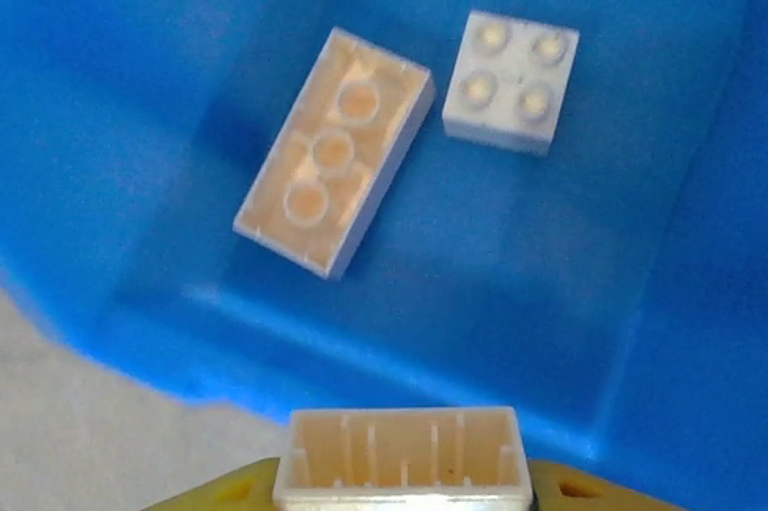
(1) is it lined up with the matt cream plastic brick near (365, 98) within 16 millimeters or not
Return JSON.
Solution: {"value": false}
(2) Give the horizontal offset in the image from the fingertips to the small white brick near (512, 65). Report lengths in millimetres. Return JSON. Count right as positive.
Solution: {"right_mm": 29}
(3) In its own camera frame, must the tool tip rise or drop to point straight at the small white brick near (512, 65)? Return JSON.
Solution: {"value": "up"}
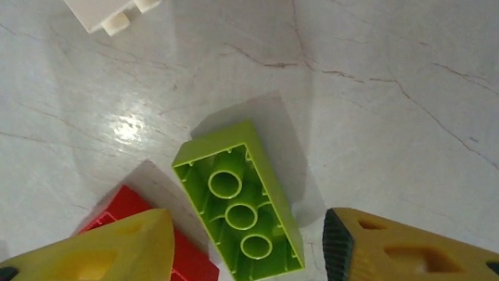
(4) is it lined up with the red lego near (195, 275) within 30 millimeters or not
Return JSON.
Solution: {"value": false}
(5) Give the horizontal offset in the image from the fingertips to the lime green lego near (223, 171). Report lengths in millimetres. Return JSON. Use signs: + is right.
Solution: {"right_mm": -9}
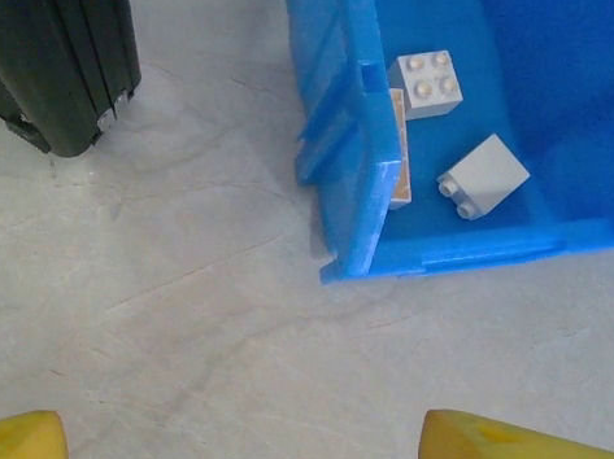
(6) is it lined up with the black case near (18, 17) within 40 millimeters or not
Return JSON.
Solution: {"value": false}
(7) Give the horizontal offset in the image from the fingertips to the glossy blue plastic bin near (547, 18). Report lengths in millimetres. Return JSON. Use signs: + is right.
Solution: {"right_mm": 166}
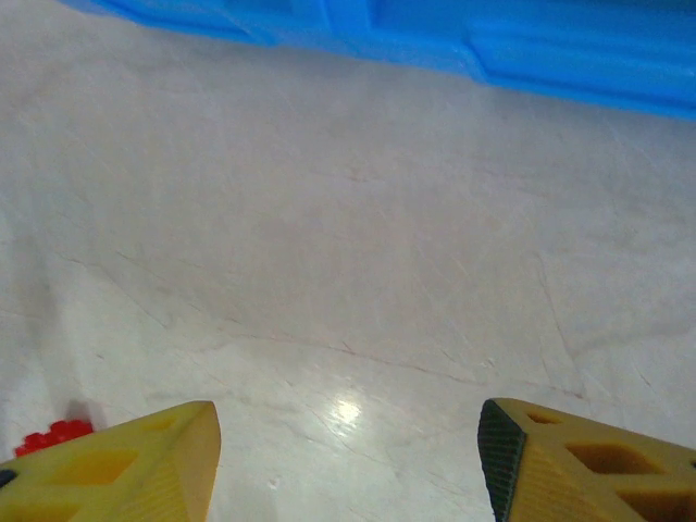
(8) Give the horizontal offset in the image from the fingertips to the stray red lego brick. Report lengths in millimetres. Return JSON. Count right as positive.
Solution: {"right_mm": -181}
